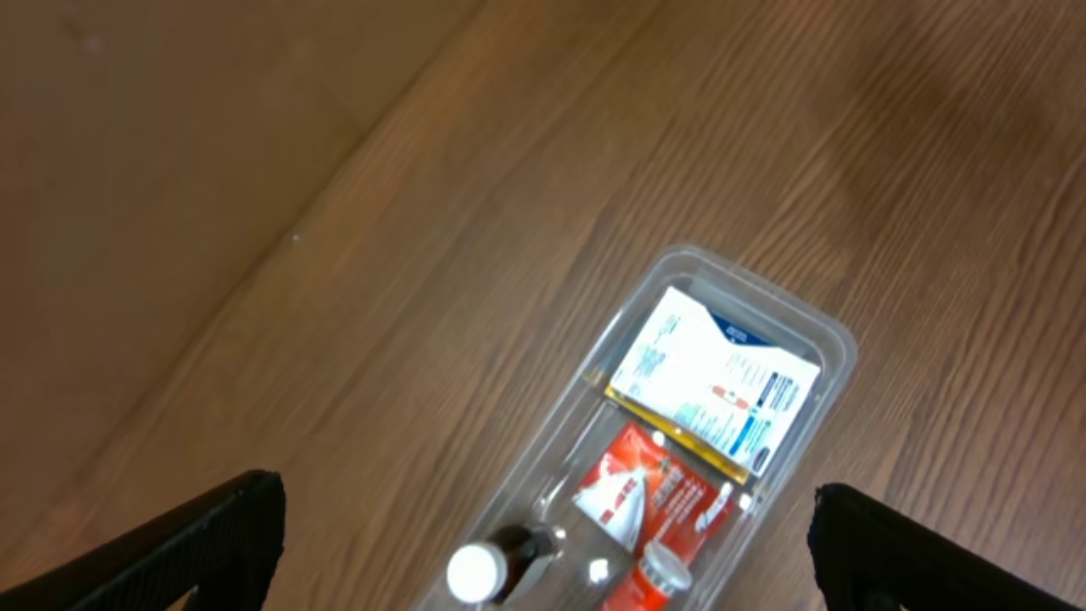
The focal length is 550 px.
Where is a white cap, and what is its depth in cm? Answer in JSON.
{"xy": [477, 571], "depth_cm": 30.3}
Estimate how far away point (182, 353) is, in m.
0.514
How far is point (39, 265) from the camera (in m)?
0.378
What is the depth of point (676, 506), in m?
0.369
